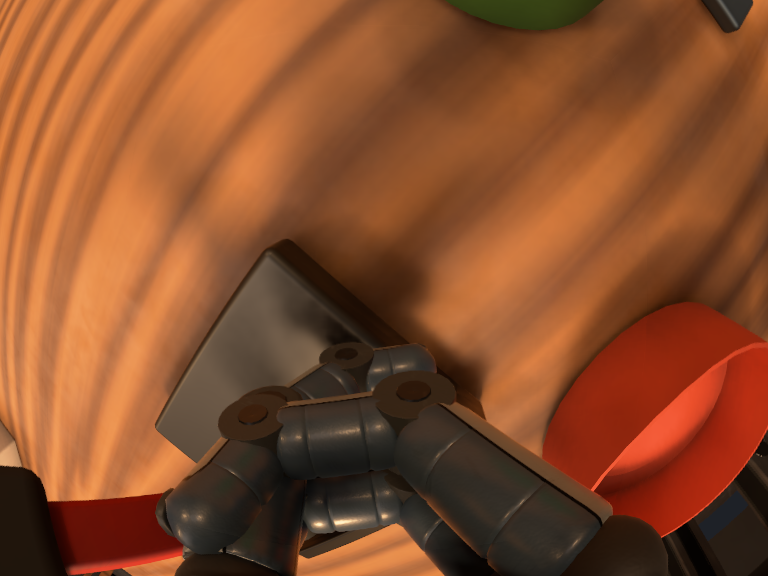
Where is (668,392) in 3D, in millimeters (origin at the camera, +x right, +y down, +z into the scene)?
(107, 39, 90)

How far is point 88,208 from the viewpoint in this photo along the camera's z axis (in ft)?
0.448

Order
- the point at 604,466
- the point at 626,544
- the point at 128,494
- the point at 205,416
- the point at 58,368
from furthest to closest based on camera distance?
1. the point at 128,494
2. the point at 58,368
3. the point at 205,416
4. the point at 604,466
5. the point at 626,544

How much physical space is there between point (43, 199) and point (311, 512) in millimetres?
251

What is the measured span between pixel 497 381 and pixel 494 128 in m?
0.112

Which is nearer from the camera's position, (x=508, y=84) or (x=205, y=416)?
(x=508, y=84)

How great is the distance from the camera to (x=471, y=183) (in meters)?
0.123

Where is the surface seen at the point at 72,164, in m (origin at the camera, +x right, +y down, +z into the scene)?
(-0.186, -0.074, 0.129)

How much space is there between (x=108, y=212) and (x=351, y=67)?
14.7 centimetres

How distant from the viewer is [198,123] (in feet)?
0.397

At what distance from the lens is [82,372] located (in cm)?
17.7

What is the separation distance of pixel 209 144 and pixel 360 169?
6.9 cm

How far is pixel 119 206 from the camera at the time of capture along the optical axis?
0.443 ft

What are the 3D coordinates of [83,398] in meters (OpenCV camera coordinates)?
(-0.248, 0.091, 0.187)

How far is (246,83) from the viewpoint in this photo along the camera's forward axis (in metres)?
0.115

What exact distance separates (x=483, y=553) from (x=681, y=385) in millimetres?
108

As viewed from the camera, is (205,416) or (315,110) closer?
(315,110)

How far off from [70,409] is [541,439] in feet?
1.236

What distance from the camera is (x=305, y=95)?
11.6cm

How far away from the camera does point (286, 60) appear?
0.365 feet

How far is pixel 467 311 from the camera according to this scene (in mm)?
139

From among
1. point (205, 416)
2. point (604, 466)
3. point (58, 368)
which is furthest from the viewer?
point (58, 368)

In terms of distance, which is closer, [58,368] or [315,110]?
[315,110]
